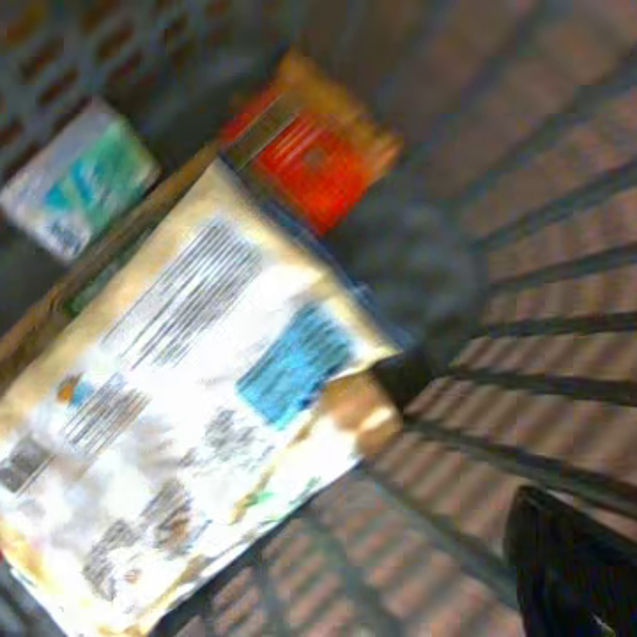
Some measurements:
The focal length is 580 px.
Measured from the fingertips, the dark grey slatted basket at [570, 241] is 237 mm away.
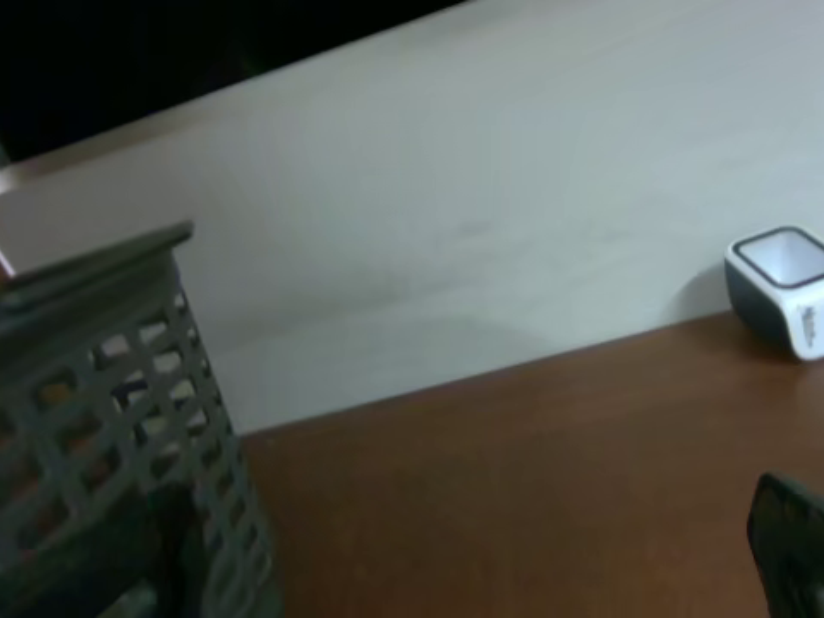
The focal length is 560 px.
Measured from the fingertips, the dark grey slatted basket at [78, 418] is 251 mm away.
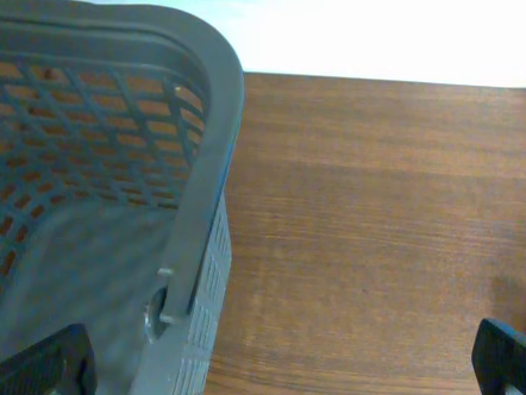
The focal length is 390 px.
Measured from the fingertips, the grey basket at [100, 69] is 234 mm away.
